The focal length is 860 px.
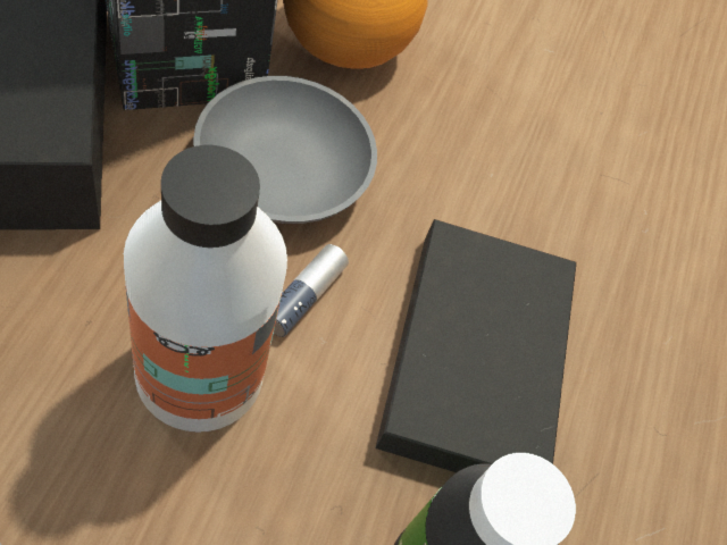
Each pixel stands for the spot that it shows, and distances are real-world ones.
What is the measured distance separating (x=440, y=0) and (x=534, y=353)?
0.817 feet

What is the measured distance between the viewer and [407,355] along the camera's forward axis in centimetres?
38.0

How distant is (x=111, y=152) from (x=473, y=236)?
0.18 meters

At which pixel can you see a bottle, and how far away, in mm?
[203,291], 276 mm

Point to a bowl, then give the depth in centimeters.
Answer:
[294, 144], 44.9 centimeters

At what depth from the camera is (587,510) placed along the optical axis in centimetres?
38.0

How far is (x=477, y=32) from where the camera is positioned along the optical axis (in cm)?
52.4

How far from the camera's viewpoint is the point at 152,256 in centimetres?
27.7

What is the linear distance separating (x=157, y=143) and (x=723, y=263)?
30.4 cm

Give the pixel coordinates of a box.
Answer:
[479, 352]

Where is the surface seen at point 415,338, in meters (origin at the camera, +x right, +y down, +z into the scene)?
(0.023, 0.030, 0.385)

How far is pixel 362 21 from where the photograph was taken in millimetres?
437

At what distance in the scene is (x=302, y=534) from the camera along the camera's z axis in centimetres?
35.2

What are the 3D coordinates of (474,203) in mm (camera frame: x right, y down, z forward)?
(58, -36, 456)

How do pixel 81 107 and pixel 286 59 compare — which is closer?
pixel 81 107

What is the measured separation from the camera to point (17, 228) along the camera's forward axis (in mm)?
396

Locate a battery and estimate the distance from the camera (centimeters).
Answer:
(309,287), 39.5 centimeters

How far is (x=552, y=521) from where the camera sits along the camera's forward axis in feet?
0.87

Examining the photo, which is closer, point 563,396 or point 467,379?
point 467,379

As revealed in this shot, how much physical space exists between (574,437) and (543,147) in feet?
0.56

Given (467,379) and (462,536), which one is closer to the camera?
(462,536)
